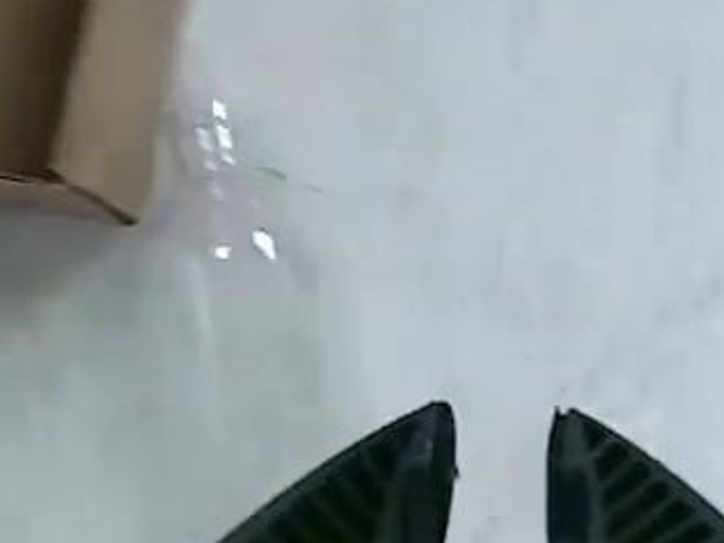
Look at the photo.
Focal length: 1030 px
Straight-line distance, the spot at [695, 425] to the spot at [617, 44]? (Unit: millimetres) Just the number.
99
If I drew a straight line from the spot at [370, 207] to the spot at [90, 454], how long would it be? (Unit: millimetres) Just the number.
85
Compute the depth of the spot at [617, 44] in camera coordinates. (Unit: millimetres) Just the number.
260
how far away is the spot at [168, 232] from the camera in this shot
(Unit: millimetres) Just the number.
252
